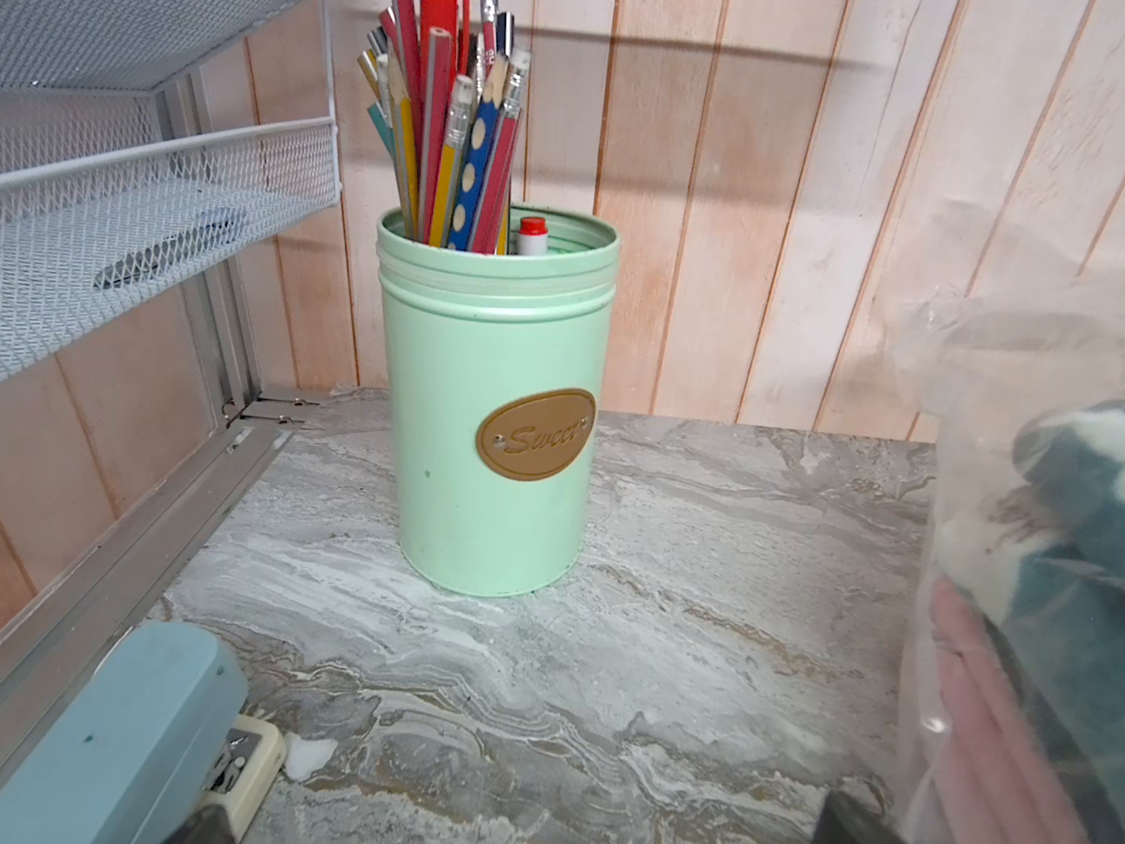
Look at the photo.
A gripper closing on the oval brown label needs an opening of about 3.9 cm.
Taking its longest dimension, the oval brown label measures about 5.6 cm.
